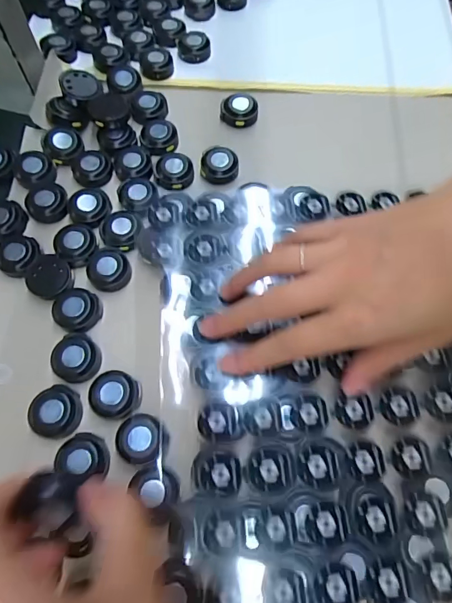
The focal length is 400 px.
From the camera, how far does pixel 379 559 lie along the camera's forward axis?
8.38 inches

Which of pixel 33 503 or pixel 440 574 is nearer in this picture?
pixel 33 503

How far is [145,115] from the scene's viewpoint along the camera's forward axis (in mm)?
331

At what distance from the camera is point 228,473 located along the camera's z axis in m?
0.229

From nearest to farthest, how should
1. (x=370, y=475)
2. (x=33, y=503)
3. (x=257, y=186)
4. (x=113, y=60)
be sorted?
1. (x=33, y=503)
2. (x=370, y=475)
3. (x=257, y=186)
4. (x=113, y=60)

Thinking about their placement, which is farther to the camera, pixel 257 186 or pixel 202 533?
pixel 257 186

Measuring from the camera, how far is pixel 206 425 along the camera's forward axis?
0.239m

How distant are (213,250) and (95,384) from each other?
0.382 feet

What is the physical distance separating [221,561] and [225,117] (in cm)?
31.3

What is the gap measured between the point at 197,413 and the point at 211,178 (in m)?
0.175

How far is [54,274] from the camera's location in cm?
27.7

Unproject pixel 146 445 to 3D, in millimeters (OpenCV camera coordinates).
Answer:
(-46, 83, 234)

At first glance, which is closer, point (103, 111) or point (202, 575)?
point (202, 575)

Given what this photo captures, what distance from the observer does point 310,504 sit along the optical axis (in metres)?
0.222

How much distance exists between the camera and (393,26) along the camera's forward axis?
1.545ft

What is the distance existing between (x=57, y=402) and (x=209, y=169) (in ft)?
0.640

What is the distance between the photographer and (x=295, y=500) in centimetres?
22.4

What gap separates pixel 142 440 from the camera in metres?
0.235

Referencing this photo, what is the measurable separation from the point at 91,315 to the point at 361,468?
190 mm

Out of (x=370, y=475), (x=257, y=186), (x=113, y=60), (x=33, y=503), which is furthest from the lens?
(x=113, y=60)

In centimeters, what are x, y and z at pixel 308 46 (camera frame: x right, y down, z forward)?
(9.6, -29.7, 47.1)

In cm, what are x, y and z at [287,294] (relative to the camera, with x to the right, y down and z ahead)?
(3.4, -0.4, 22.4)

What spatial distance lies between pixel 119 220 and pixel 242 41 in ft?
0.945
